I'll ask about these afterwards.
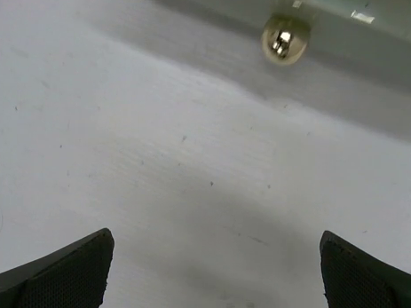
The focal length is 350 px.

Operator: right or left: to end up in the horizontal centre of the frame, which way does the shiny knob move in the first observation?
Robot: Left.
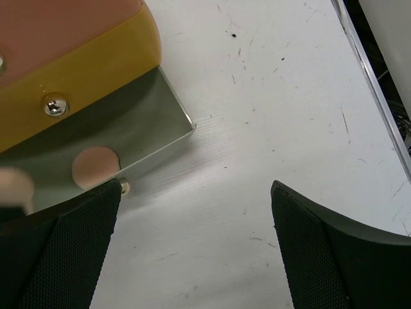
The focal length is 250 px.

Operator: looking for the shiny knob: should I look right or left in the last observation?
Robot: Left.
